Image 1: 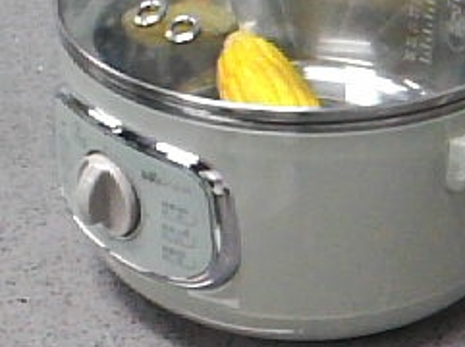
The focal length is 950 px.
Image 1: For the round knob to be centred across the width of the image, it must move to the right.
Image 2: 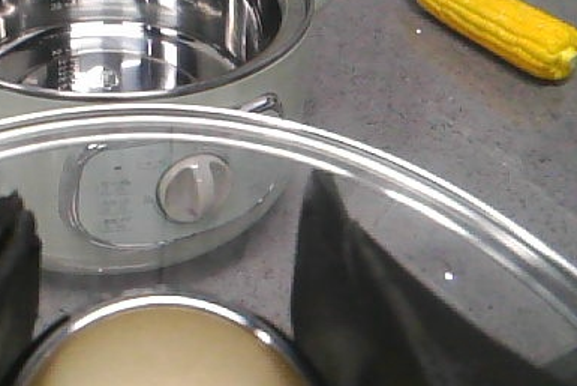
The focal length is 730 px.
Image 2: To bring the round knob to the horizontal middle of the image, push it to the right.
